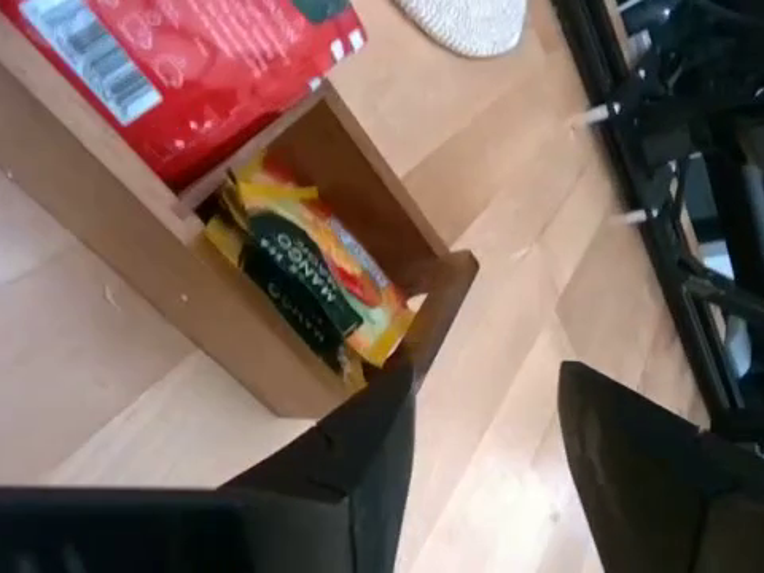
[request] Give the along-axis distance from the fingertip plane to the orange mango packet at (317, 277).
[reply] approximately 41 mm
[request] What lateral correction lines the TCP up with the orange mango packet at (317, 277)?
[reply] left: 41 mm
